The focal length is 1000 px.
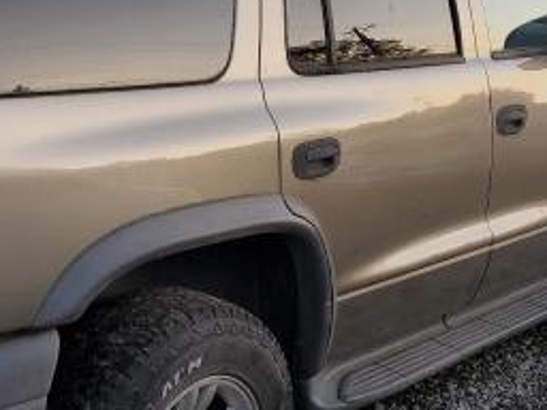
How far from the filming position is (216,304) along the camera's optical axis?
234 centimetres

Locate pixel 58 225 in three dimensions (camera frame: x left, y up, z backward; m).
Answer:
(0.42, -0.04, -1.94)

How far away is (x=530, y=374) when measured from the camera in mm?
4013

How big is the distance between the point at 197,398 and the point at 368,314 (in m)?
0.72

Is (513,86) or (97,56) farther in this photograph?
(513,86)

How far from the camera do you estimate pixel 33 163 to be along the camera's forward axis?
1.89 metres

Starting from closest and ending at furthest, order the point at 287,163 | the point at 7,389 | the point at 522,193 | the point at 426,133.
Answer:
the point at 7,389
the point at 287,163
the point at 426,133
the point at 522,193

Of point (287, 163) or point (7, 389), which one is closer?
point (7, 389)

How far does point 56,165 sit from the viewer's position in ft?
6.33

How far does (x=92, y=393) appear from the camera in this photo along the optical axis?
206 centimetres

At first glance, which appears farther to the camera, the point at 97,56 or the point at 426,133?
the point at 426,133

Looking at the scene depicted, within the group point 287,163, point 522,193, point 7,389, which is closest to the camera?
point 7,389

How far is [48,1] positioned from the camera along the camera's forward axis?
78.8 inches

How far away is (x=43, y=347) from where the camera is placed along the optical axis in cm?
195

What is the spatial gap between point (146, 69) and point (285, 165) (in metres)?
0.45

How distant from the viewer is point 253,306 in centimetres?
274

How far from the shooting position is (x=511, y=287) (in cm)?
368

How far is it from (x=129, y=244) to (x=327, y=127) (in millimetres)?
740

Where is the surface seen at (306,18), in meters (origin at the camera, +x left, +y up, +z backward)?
(-0.08, 0.48, -2.64)

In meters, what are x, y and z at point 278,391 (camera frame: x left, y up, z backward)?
(-0.01, -0.46, -2.49)

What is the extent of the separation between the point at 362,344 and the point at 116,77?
1.22 meters

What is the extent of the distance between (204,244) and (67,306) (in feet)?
1.31

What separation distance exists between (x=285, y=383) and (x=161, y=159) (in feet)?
2.35
